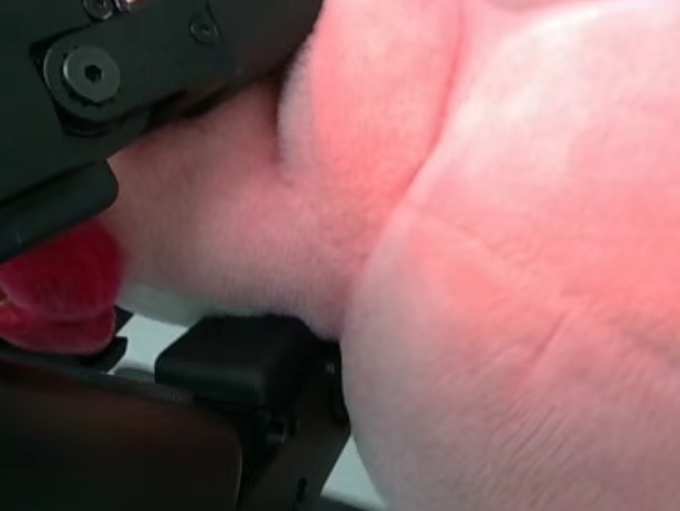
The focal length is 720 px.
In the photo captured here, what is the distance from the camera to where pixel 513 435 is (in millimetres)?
88

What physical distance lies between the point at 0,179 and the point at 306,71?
1.65 inches

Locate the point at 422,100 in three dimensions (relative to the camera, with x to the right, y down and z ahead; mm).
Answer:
(10, -20, 94)

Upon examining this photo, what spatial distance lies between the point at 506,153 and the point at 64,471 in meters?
0.061

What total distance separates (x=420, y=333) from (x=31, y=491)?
0.160ft

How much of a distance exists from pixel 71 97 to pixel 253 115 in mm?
27

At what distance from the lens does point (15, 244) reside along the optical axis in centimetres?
7.6

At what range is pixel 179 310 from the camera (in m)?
0.110

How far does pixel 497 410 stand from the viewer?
0.088 m

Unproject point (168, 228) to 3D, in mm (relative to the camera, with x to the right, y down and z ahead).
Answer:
(-25, -4, 101)

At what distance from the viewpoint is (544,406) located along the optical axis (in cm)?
8.6

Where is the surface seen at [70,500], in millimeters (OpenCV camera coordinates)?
(-26, 24, 67)

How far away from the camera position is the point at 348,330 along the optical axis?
100 millimetres

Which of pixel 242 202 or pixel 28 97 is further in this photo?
pixel 242 202

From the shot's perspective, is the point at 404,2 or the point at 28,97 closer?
the point at 28,97

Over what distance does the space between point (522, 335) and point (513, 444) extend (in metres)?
0.013

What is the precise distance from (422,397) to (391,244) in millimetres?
20

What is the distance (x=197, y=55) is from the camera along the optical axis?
0.281 ft

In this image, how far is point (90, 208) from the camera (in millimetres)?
82

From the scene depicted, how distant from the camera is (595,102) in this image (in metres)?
0.088
